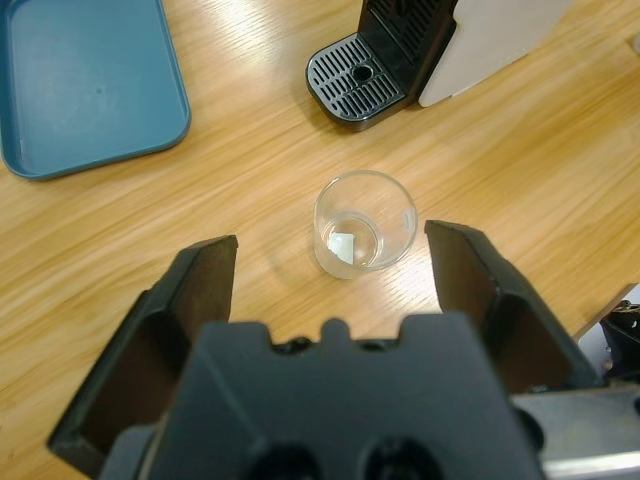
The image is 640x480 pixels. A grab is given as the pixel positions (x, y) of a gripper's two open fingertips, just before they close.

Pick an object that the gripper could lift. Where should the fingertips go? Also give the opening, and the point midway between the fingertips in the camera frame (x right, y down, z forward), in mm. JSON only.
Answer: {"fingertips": [[317, 185], [411, 255]], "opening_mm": 90, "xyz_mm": [29, -30, 228]}

